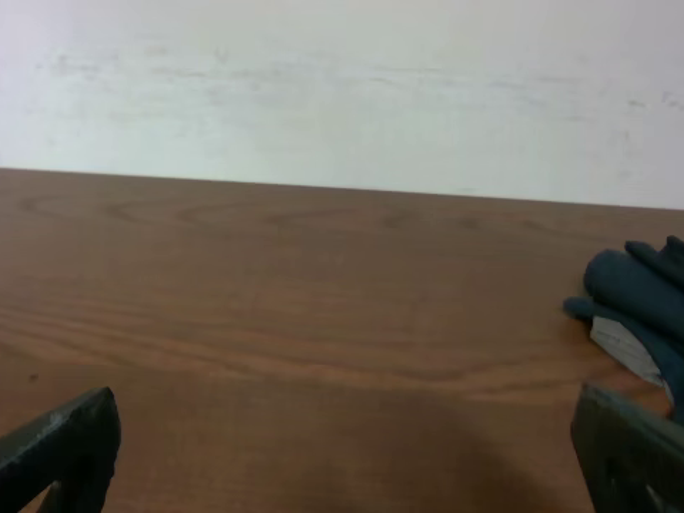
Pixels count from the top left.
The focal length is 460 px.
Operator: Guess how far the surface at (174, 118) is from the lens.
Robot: 591 mm.
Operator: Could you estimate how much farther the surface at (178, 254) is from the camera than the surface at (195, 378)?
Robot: 141 mm.
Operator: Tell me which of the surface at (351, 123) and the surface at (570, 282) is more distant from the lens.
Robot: The surface at (351, 123).
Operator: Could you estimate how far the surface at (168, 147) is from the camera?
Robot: 612 mm.
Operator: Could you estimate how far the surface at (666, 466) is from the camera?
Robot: 69 mm.
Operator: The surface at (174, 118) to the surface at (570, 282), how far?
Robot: 501 mm.
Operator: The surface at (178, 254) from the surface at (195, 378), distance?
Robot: 177 mm.
